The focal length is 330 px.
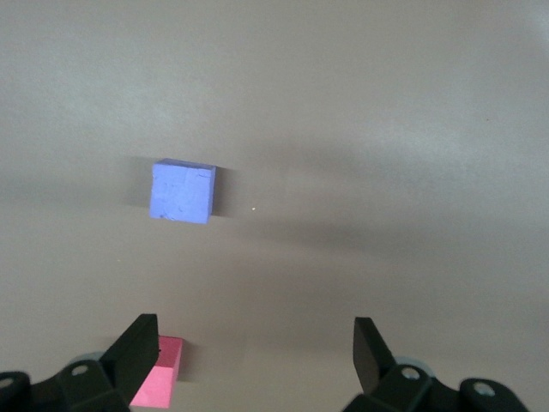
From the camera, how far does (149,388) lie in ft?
1.312

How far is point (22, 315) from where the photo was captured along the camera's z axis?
0.423 m

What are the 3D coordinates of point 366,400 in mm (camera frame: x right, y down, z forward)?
(23, 49, 86)

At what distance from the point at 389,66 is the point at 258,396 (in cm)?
48.2

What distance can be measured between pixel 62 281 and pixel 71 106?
217 millimetres

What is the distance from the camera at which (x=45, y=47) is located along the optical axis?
35.8 centimetres

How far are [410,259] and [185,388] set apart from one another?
1.197 feet

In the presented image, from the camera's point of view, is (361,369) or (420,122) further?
(420,122)

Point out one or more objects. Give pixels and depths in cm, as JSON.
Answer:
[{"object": "pinkish-red cube", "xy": [160, 383], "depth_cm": 40.0}, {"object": "purple cube", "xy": [182, 191], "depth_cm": 35.0}]

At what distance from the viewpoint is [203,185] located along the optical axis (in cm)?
35.0

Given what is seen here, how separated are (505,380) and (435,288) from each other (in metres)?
0.210

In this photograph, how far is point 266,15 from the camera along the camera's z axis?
371 mm

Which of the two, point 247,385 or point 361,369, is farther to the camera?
point 247,385

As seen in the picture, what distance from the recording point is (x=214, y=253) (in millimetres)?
429

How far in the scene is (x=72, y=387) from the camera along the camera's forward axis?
9.6 centimetres

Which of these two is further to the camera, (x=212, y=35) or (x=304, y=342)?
(x=304, y=342)

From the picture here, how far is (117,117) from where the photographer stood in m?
0.381

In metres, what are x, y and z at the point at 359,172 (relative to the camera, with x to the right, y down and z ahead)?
(0.105, -0.048, 0.421)
